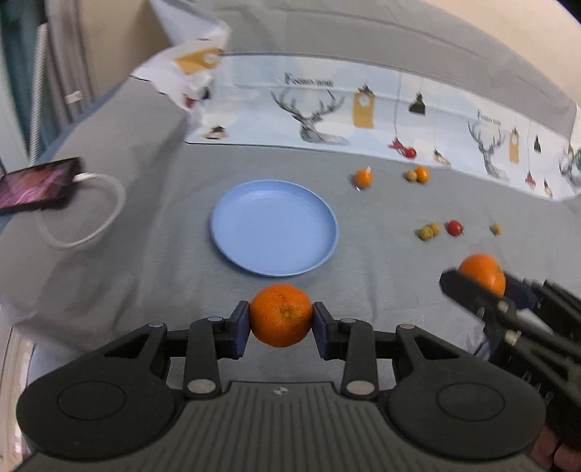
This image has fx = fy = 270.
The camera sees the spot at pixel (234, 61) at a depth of 554 mm.
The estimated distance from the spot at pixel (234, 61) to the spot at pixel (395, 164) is 469 mm.
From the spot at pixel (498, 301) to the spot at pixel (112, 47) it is 1104 mm.
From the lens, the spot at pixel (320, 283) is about 376 mm away.
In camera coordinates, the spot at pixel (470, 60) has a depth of 511 mm.
